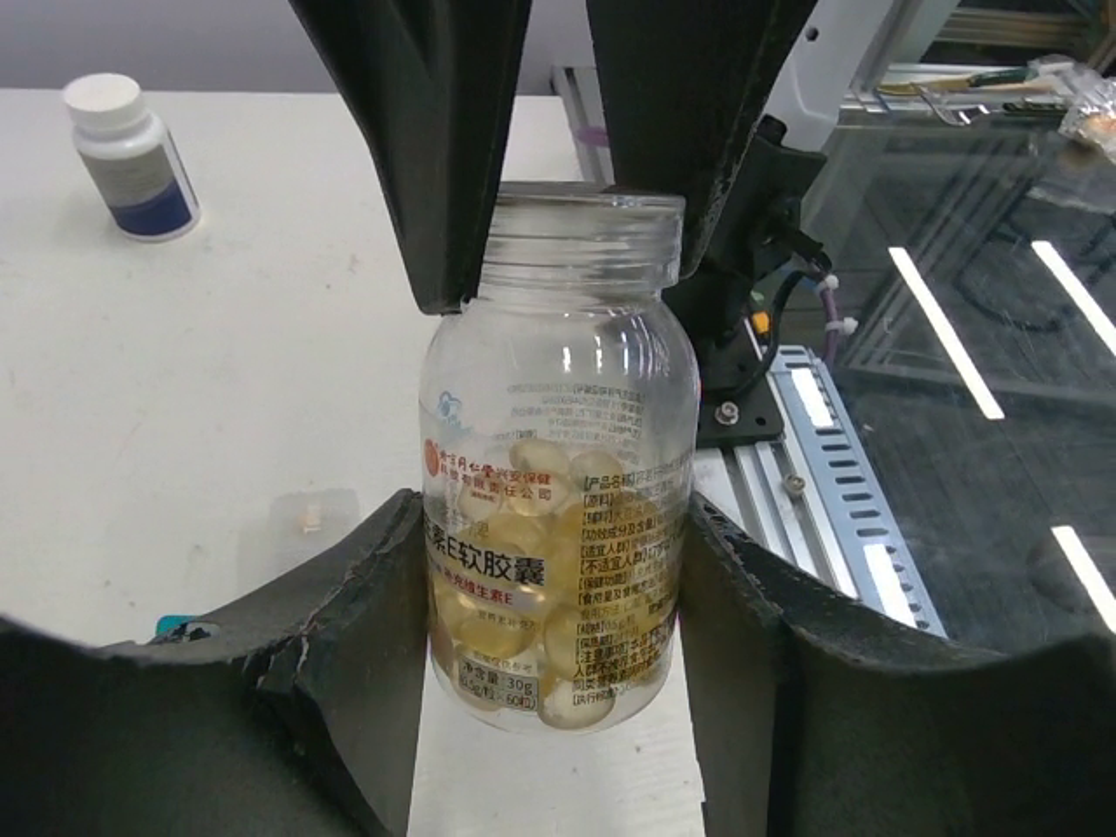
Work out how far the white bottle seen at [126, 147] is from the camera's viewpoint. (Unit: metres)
roughly 0.388 m
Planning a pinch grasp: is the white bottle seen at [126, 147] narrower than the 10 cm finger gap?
yes
